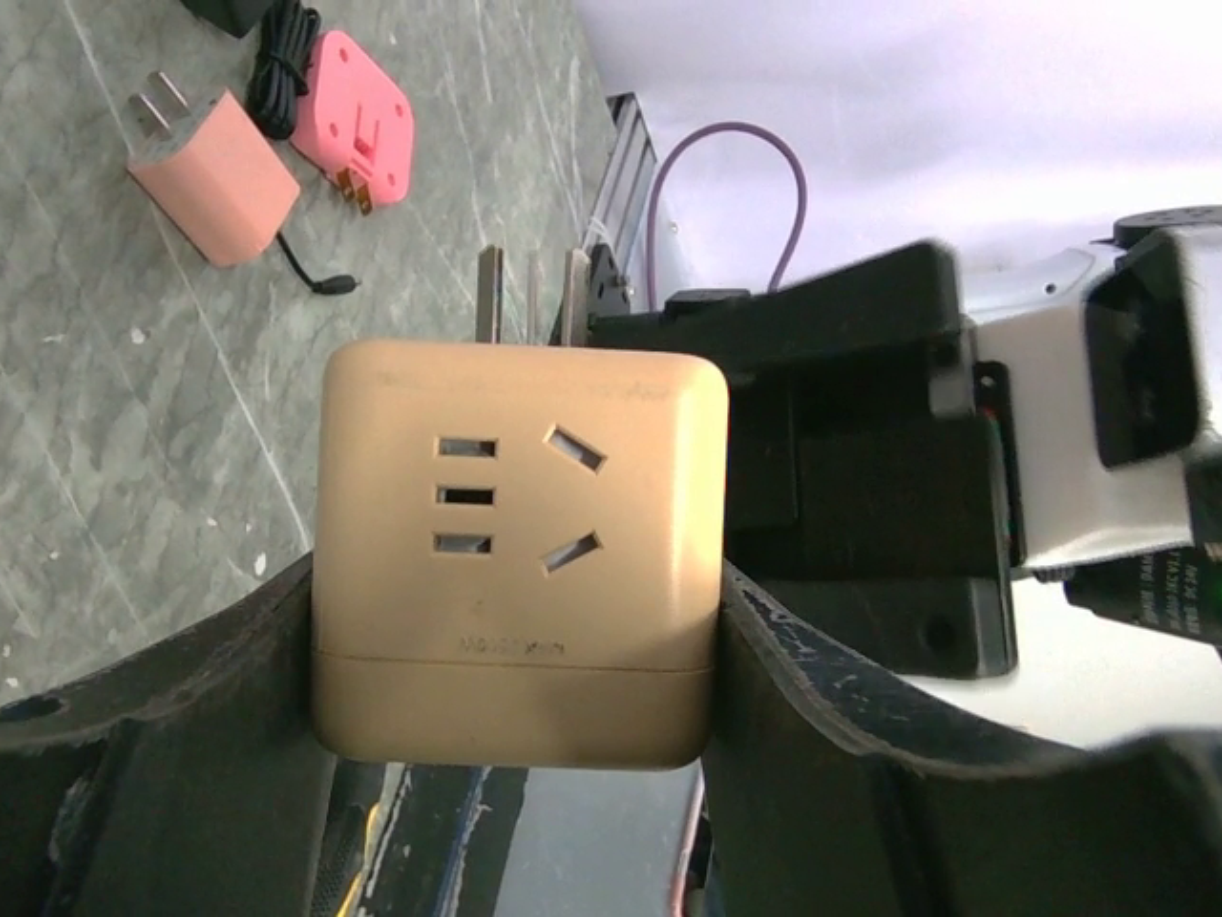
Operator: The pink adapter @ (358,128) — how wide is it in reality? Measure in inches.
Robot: 2.5 inches
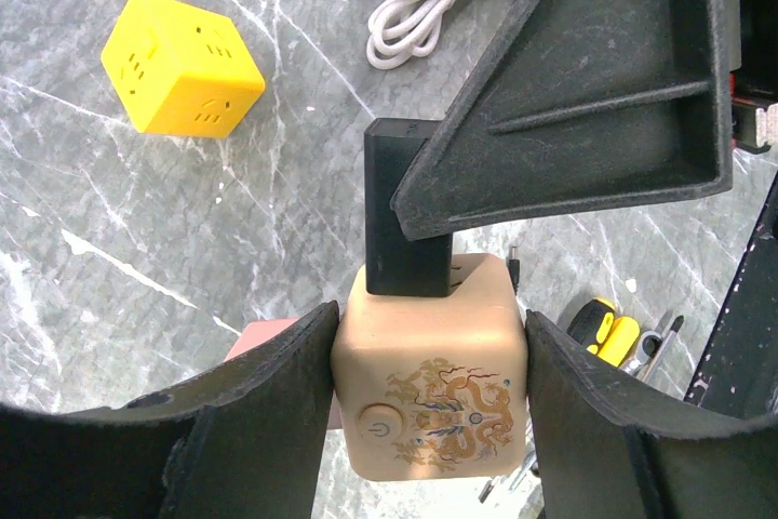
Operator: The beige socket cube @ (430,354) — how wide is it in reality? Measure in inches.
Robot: 2.1 inches
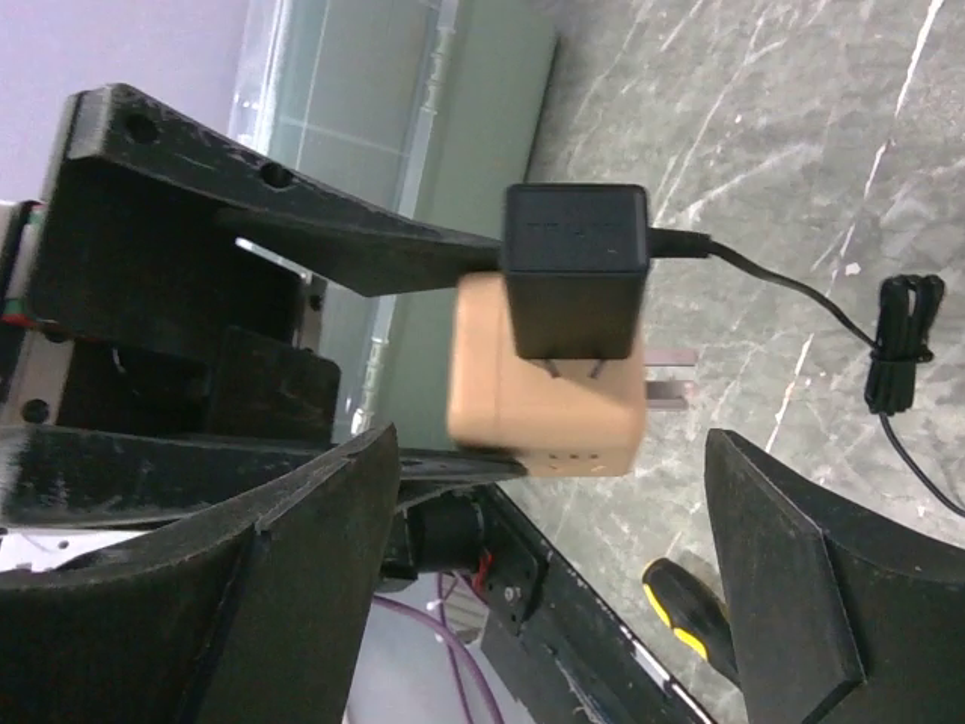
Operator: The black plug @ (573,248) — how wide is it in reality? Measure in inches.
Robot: 1.3 inches
